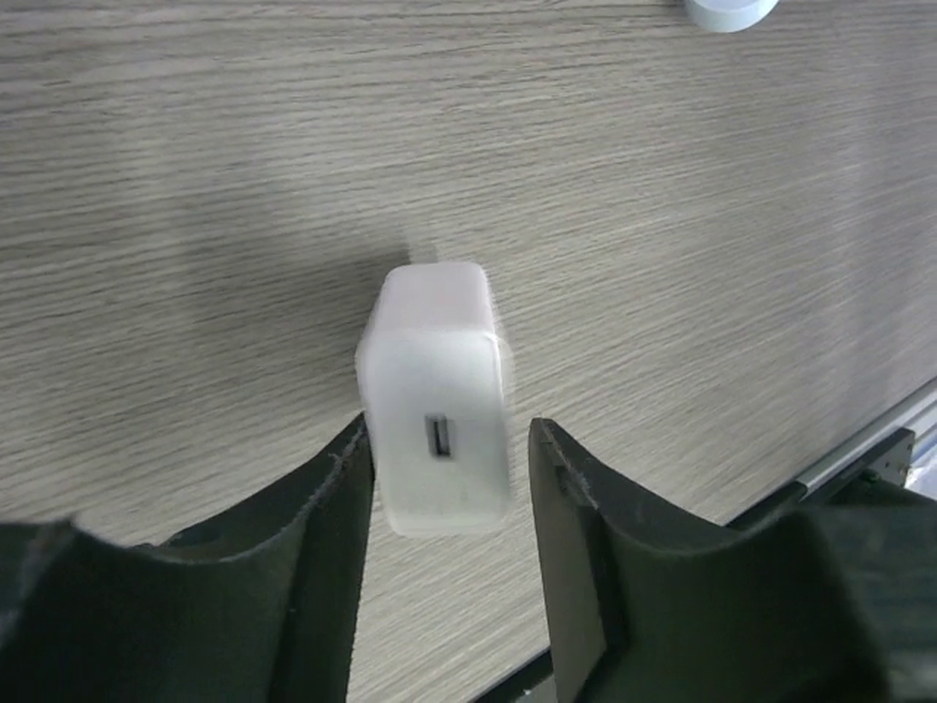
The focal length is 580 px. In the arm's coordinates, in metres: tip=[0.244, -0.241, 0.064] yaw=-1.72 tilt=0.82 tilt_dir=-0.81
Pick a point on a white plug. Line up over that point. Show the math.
White plug: pixel (434, 358)
Where the gripper would land: (457, 425)
Gap right in the image ≈ -0.015 m
Gap up in the image ≈ 0.023 m
Image right, in the arm's axes = (cos(yaw), sin(yaw)) = (cos(-1.72), sin(-1.72)) = (-0.149, -0.989)
Image up, in the arm's axes = (-sin(yaw), cos(yaw)) = (0.989, -0.149)
Move = gap right × image right + gap up × image up = -0.015 × (-0.149, -0.989) + 0.023 × (0.989, -0.149) = (0.025, 0.011) m
Goal = tip + move = (0.244, -0.241) + (0.025, 0.011) = (0.269, -0.230) m
Length of the move = √(0.025² + 0.011²) = 0.027 m
Lined up before the move (within 0.02 m)? 0.027 ≥ 0.02, so no
